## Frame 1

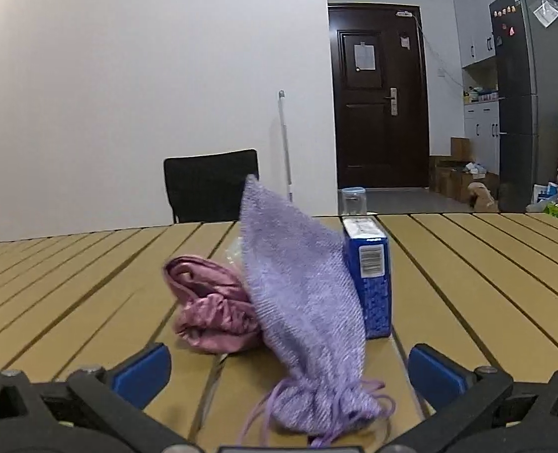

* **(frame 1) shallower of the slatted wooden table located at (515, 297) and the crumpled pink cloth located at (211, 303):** the crumpled pink cloth
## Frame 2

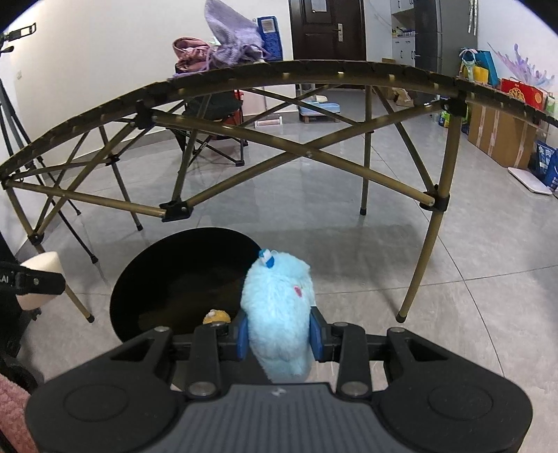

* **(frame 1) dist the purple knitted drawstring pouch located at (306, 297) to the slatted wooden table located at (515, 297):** 0.2 meters
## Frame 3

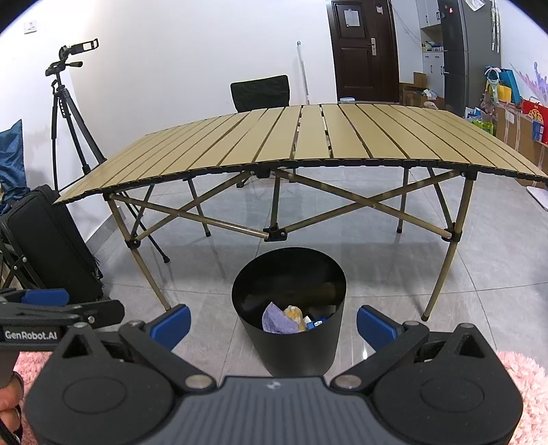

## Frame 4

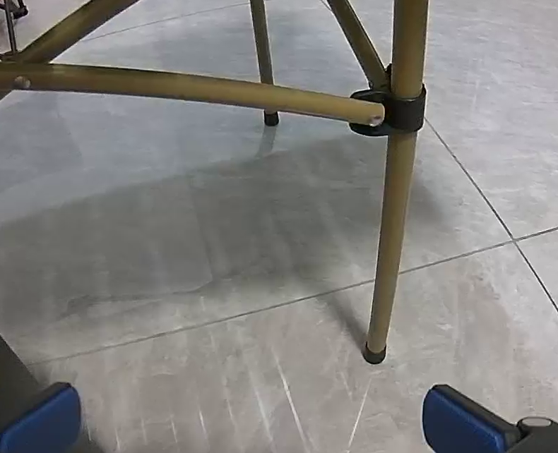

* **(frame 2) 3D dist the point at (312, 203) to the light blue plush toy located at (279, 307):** 0.8 meters
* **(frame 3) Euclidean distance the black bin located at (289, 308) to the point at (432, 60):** 4.2 meters
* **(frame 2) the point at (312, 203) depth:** 0.9 meters
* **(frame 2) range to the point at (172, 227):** 0.9 meters
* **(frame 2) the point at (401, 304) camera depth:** 0.6 meters
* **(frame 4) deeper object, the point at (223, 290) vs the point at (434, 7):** the point at (434, 7)
